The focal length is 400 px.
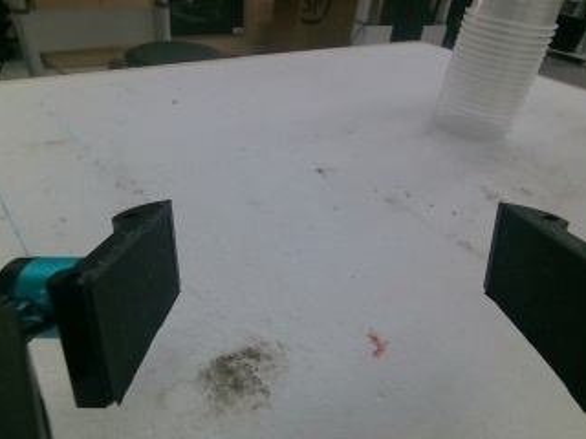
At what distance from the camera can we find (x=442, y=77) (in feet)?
1.669

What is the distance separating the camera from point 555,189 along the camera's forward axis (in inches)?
11.13

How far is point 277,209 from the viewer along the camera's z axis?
225 mm

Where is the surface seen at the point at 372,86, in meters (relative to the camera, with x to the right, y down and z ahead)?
(0.089, -0.147, 0.439)

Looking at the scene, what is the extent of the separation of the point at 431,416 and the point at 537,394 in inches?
1.79

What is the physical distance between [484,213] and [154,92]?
0.939 feet

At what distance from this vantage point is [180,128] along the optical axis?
0.299 metres

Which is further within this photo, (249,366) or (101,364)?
(249,366)

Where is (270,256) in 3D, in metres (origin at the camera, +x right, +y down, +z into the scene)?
(-0.011, 0.018, 0.192)

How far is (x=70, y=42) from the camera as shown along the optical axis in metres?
1.690

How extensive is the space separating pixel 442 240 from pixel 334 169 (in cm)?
9.0

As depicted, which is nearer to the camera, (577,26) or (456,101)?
(456,101)

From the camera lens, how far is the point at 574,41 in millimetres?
4018

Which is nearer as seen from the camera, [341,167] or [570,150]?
[341,167]

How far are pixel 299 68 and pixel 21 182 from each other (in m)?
0.330

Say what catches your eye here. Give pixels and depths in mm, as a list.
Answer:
- small red fleck (378, 344): 156 mm

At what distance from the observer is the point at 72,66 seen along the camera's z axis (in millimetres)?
1708

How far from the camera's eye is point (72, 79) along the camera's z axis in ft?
1.177
